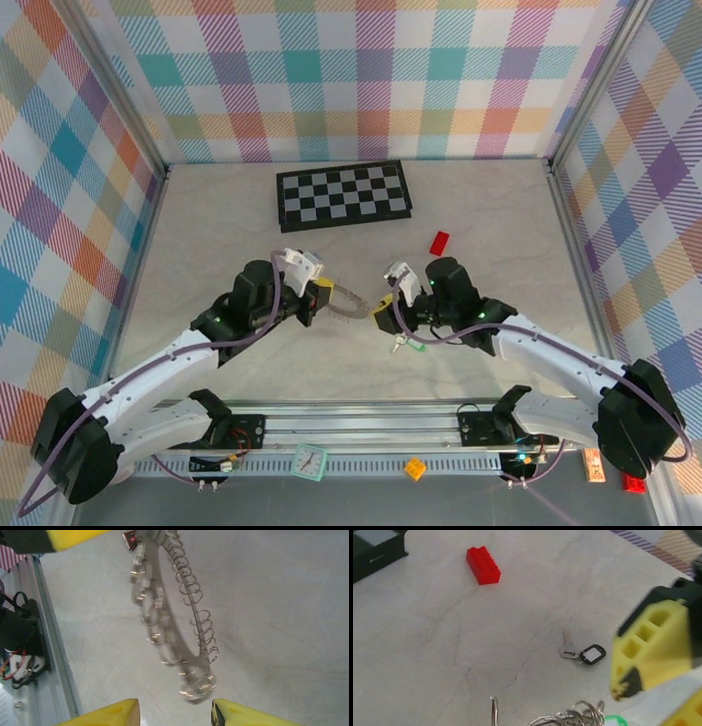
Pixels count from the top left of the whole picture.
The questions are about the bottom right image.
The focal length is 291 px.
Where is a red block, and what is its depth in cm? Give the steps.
Position in the image: (483, 565)
Opposite edges: (472, 571), (494, 560)
Apparent span = sqrt((494 - 472)^2 + (571 - 560)^2) = 25 px
Real span: about 3.7 cm
Depth = focal length * real span / apparent span = 291 * 3.7 / 25 = 43.1 cm
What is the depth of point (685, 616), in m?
0.159
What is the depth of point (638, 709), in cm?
34.1
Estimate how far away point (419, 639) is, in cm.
34.4
